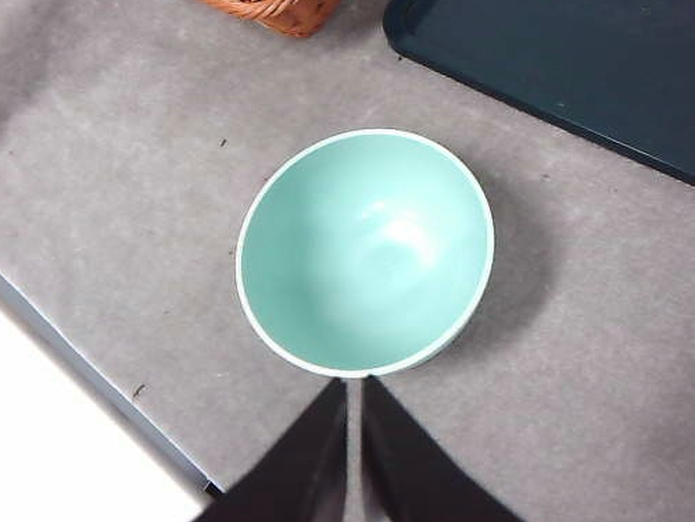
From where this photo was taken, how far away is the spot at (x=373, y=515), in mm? 103
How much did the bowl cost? I can't tell the bowl's price from a photo.
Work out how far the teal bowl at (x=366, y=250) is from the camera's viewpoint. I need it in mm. 334
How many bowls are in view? There is one bowl in view.
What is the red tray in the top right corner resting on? The tray in the top right corner is dark blue-black rather than red, and it rests on a grey surface.
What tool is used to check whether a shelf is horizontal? A spirit level
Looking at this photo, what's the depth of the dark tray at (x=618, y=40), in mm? 336
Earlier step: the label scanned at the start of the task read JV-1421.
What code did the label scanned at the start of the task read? The label read JV-1421.
